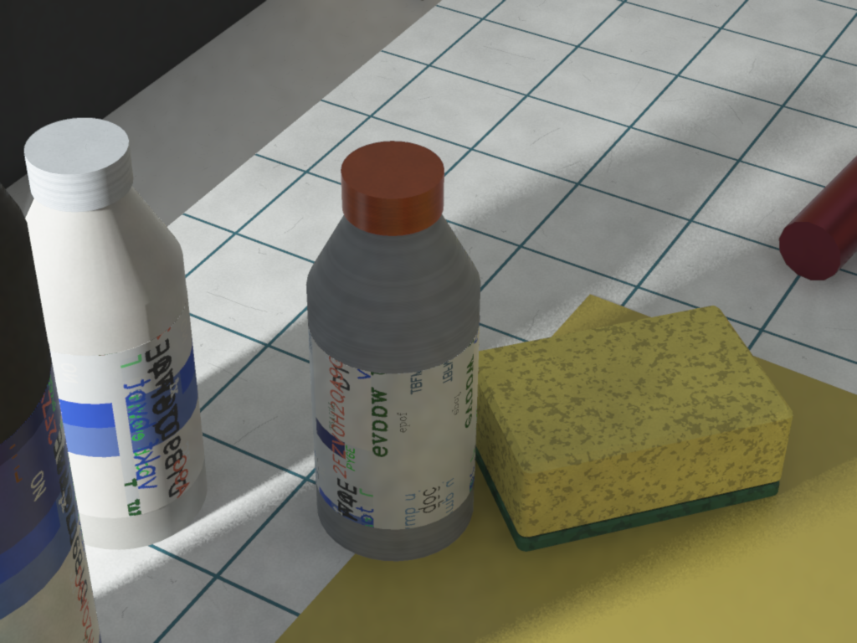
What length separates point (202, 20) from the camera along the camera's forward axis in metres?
2.549

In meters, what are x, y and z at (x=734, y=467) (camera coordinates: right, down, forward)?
(0.102, 0.049, 0.561)

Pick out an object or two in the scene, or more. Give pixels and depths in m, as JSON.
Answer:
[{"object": "sponge", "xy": [626, 427], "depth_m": 0.547}]

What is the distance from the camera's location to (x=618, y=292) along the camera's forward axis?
0.667 meters

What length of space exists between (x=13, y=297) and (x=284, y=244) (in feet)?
1.066

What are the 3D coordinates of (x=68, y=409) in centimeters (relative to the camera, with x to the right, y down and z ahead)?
(-11.1, 2.7, 52.0)

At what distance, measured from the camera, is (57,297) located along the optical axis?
19.50 inches

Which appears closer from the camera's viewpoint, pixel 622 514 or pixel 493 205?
pixel 622 514

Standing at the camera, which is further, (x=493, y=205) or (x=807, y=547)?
(x=493, y=205)

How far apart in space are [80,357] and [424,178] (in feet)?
0.384

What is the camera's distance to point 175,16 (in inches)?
97.77

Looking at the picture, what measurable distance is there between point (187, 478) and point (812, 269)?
10.56 inches

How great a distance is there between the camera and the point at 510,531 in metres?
0.561

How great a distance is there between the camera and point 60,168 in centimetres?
48.1

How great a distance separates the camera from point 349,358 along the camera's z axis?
0.503 metres

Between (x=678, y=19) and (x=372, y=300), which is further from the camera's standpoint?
(x=678, y=19)

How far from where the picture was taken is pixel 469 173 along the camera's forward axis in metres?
0.731

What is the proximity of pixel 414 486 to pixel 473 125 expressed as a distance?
0.269 m
